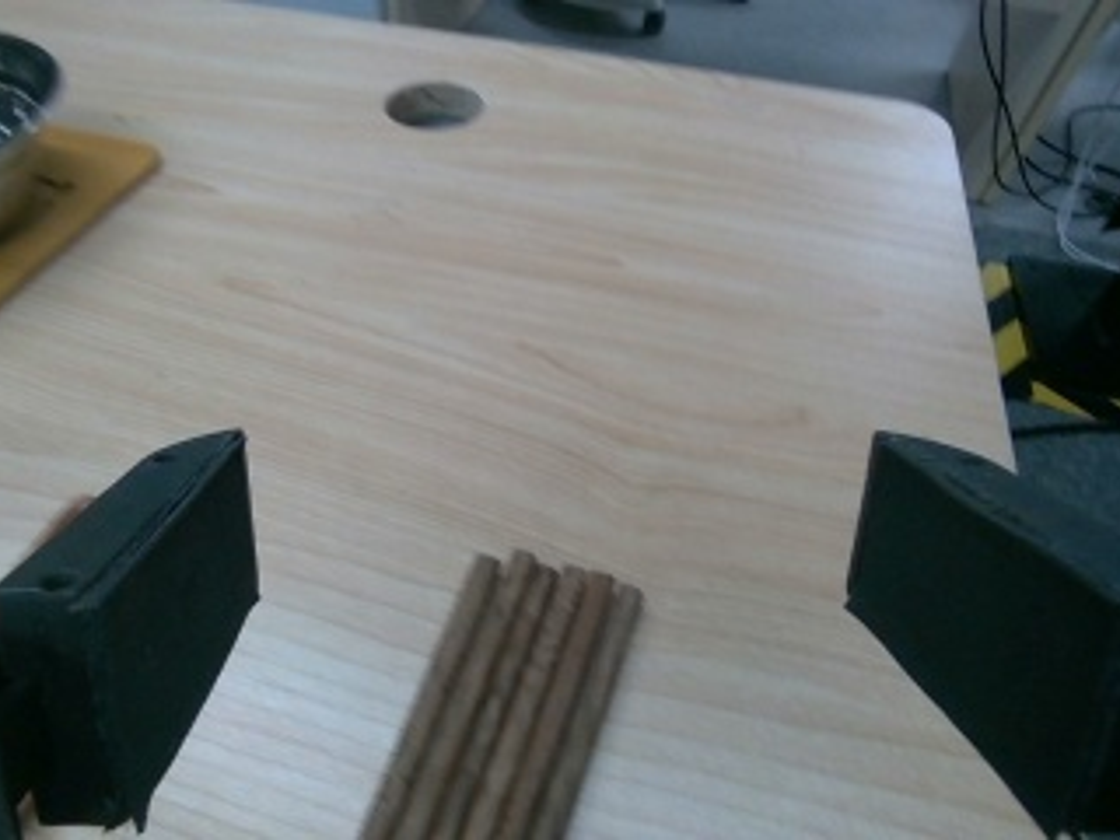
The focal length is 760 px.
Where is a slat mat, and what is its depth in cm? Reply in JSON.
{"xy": [509, 698], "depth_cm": 18.1}
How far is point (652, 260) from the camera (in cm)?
30.1
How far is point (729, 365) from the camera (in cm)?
26.2
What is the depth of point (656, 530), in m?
0.22
